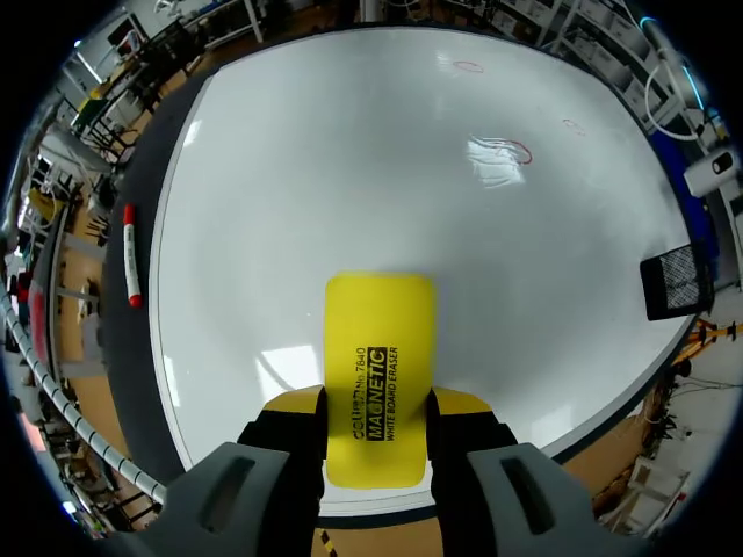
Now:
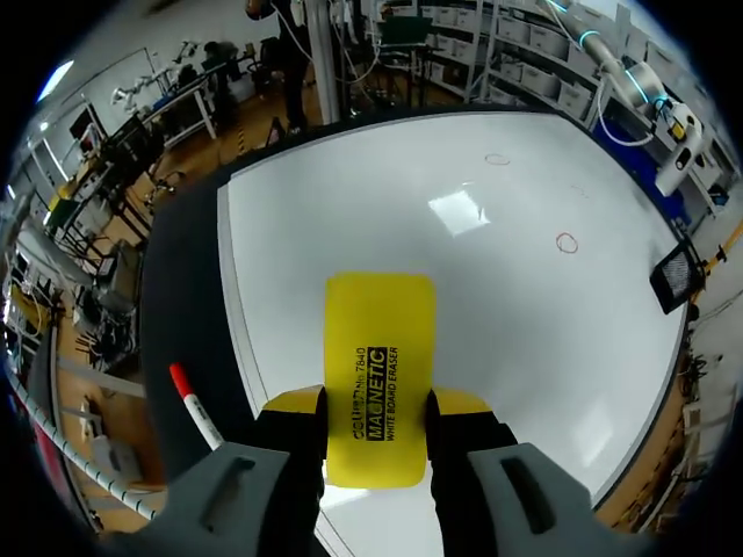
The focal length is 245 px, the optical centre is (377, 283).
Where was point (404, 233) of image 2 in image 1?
[311, 104]
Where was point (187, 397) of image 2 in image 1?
[127, 226]
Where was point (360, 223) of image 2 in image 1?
[282, 97]
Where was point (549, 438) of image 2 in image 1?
hidden
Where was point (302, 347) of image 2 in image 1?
[196, 185]
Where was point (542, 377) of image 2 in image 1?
[385, 267]
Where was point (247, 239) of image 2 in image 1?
[205, 112]
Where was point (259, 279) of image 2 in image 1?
[197, 139]
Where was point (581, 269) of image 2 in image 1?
[521, 181]
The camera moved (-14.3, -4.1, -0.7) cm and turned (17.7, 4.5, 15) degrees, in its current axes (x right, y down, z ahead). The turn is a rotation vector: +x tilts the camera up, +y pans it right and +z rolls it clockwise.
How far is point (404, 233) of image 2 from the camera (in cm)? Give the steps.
In image 1: (311, 104)
Lens distortion: too large to triangulate
Depth ≈ 23.0 cm
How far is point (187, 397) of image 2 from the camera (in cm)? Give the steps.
In image 1: (127, 226)
Lens distortion: too large to triangulate
Depth ≈ 15.4 cm
